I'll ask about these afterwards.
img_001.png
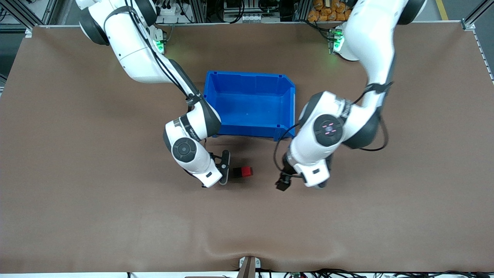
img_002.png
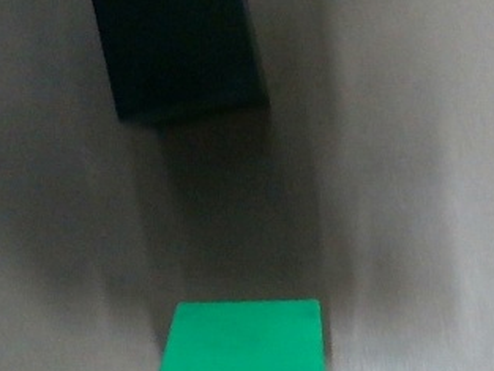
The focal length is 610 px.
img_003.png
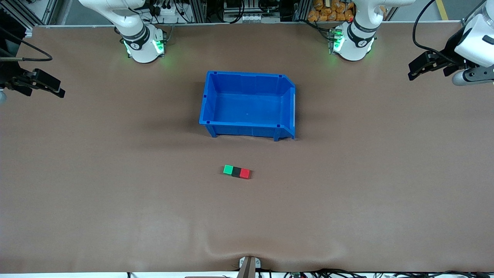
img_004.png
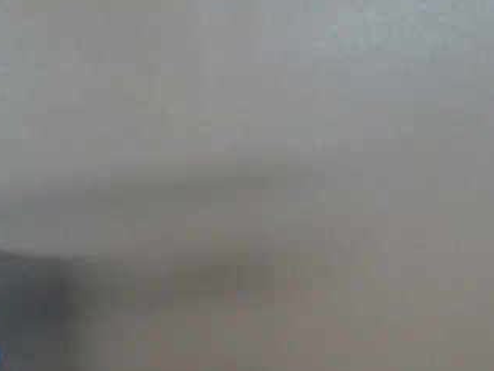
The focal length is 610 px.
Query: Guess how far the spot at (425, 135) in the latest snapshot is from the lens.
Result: ~58.9 cm.
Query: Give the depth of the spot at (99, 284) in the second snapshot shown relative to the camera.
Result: ~17.9 cm.
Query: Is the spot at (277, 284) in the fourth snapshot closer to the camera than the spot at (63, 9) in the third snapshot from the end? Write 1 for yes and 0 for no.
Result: 0
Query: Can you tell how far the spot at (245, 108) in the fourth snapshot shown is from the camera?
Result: ~60.4 cm.
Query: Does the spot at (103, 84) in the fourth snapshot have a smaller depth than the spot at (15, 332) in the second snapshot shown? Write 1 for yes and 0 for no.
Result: 0
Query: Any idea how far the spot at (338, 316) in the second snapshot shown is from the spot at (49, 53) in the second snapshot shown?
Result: ~11.1 cm.
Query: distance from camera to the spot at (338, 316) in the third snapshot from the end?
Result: ~17.3 cm.
